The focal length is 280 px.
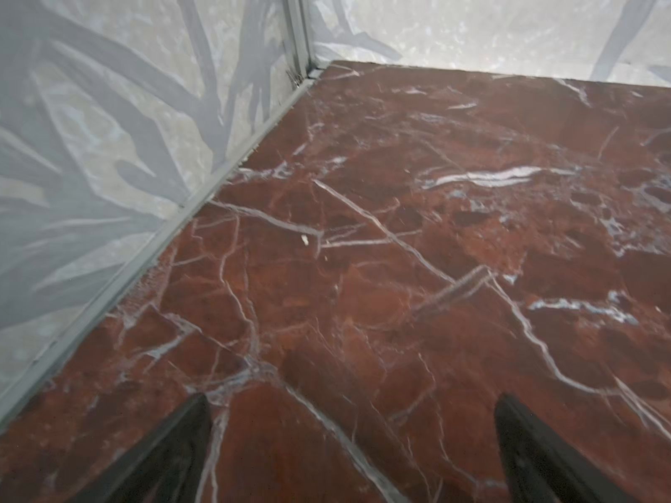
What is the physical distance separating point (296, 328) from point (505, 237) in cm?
15.1

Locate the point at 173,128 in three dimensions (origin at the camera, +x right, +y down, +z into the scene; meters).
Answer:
(-0.162, -0.115, 0.297)

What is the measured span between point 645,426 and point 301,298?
0.180 meters

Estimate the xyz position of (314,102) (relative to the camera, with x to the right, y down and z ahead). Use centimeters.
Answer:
(-2.3, -16.0, 32.8)

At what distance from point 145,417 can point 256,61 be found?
15.15 inches

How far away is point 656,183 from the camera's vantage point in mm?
199

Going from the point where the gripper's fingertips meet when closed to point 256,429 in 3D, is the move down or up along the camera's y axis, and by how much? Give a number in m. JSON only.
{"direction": "down", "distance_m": 0.031}

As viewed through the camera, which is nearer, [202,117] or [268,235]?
[268,235]

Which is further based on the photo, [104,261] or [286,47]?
[286,47]

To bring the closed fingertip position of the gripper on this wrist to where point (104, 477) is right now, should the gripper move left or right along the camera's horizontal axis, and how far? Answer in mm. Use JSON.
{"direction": "left", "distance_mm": 59}

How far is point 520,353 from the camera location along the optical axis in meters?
0.144

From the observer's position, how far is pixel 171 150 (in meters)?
0.300

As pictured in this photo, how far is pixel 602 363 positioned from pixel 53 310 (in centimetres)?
37.6

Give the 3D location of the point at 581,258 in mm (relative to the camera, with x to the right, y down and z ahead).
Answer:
(159, 4, 171)

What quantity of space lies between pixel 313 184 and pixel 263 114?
0.748ft

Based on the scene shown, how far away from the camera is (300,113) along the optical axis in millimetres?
317

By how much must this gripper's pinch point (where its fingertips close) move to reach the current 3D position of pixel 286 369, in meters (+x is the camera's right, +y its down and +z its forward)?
(-0.033, 0.010, 0.063)

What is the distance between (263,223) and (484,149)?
0.202m

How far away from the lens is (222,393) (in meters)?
0.154

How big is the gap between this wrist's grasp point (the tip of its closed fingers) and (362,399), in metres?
0.053

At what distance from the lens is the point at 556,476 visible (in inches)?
2.60

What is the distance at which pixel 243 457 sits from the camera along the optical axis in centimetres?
13.6

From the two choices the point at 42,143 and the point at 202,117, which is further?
the point at 202,117

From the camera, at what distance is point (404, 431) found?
13.2cm

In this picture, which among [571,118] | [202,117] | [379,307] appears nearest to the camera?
[379,307]

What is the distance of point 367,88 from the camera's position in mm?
335

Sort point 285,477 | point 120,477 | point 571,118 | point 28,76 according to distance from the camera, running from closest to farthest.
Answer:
1. point 120,477
2. point 285,477
3. point 28,76
4. point 571,118
